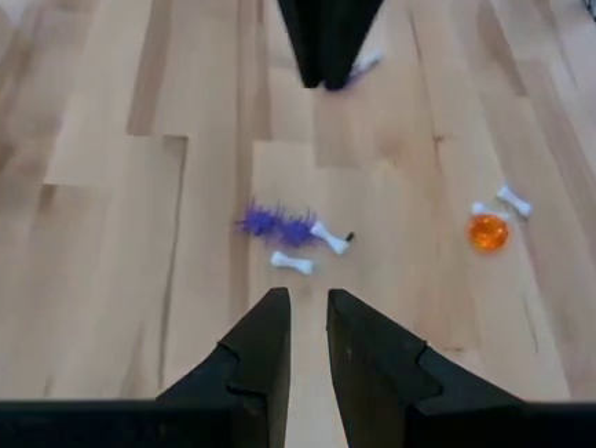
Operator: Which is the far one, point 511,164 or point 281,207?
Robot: Of the two, point 511,164 and point 281,207, the farther is point 511,164.
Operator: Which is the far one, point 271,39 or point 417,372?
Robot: Of the two, point 271,39 and point 417,372, the farther is point 271,39.
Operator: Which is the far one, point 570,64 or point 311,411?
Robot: Of the two, point 570,64 and point 311,411, the farther is point 570,64.
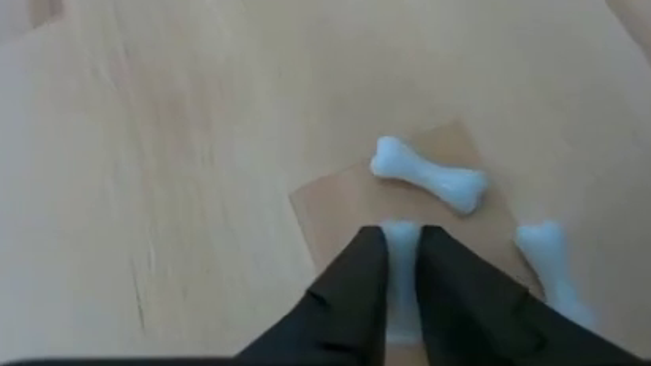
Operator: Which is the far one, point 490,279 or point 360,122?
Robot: Of the two, point 490,279 and point 360,122, the farther is point 360,122.
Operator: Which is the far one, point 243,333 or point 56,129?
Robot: Of the two, point 243,333 and point 56,129, the farther is point 56,129.
